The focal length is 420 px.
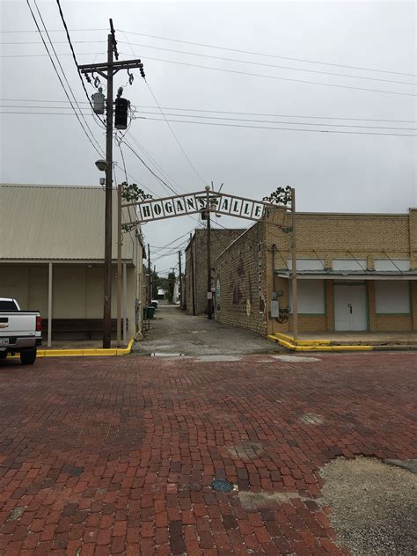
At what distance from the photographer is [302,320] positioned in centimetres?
1823

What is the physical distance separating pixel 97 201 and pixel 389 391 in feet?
44.4

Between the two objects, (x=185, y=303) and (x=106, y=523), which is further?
(x=185, y=303)

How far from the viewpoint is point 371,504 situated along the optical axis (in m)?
3.63

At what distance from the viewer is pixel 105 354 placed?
13.7 metres

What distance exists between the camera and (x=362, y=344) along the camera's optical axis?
14922 millimetres

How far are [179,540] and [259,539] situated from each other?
0.59 metres

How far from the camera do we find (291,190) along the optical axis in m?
16.0

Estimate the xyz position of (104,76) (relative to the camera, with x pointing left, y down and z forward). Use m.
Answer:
(3.60, -6.98, 14.48)

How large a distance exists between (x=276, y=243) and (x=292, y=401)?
38.2 ft

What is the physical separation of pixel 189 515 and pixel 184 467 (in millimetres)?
919

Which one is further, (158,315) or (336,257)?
(158,315)

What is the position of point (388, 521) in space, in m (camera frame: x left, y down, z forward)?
(-1.44, 1.95, 3.36)

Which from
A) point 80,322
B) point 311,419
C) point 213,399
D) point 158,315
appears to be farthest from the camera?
point 158,315

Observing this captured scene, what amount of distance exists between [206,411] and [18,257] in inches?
454

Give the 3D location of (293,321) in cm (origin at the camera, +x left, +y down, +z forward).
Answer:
(-335, 172, 1652)

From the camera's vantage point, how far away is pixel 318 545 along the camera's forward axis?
3.03 m

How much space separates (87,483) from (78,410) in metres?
2.60

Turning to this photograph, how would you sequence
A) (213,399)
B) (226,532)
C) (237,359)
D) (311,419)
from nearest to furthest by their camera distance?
(226,532) → (311,419) → (213,399) → (237,359)

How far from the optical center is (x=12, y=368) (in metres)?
10.7

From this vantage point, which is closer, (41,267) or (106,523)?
(106,523)

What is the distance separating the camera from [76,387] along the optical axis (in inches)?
322

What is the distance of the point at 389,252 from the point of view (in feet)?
61.5
